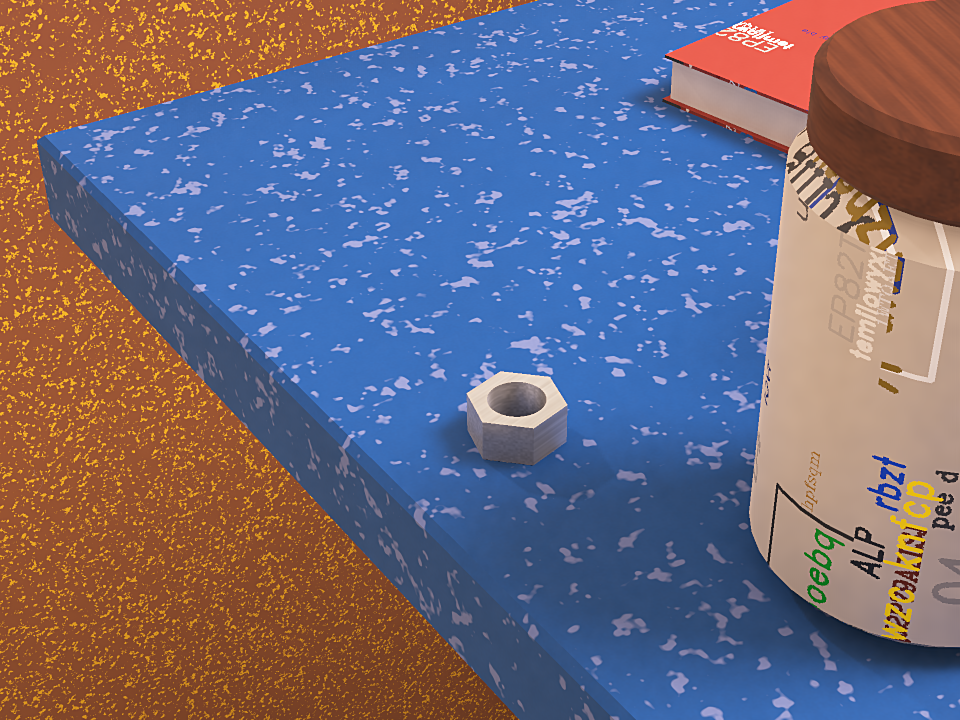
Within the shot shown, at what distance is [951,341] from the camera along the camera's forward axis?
0.26 m

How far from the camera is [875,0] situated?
0.52 m

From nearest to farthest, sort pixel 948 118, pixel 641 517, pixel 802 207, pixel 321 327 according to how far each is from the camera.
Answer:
pixel 948 118, pixel 802 207, pixel 641 517, pixel 321 327

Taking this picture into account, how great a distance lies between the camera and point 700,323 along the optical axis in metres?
0.39

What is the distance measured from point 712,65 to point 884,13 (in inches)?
7.76

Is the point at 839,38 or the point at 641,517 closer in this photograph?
the point at 839,38

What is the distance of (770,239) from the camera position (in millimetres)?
423

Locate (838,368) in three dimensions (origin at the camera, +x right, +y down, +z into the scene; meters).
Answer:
(0.060, 0.001, 0.271)

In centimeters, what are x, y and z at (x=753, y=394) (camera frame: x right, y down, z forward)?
(6.2, 0.8, 36.6)

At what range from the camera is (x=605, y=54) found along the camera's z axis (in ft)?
1.71

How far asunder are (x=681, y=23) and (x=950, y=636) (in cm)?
30.2

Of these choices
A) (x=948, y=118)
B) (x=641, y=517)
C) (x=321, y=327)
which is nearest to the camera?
(x=948, y=118)

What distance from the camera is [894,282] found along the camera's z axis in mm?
255

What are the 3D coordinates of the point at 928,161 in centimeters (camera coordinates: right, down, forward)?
(6.8, -3.0, 24.5)

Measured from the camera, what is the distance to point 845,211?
0.854 ft

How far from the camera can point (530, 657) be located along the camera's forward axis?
0.31 m

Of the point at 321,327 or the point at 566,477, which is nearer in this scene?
the point at 566,477

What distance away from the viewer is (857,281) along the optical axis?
26.0cm

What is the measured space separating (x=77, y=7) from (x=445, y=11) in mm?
217

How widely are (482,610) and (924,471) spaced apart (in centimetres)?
9.5

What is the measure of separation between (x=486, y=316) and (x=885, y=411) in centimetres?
14.3

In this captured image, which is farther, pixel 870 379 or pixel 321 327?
pixel 321 327

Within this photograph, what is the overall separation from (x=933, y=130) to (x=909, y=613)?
92 mm
